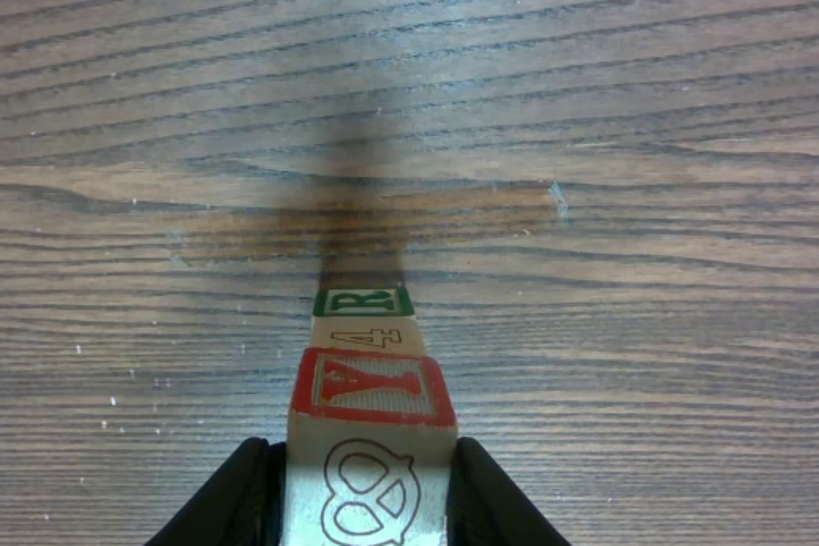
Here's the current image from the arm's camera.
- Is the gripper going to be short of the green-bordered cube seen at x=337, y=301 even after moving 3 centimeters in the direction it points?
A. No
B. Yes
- B
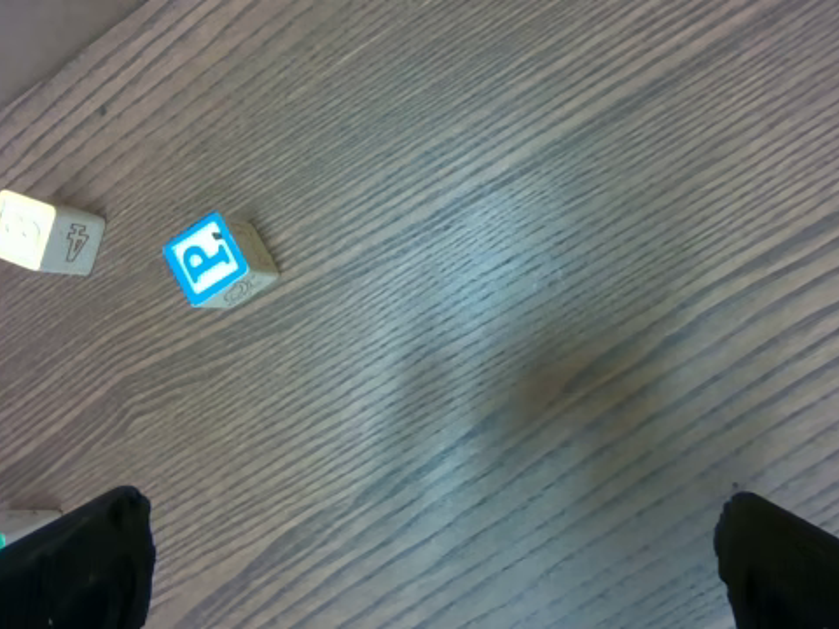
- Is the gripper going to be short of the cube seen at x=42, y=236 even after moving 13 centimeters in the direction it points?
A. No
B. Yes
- B
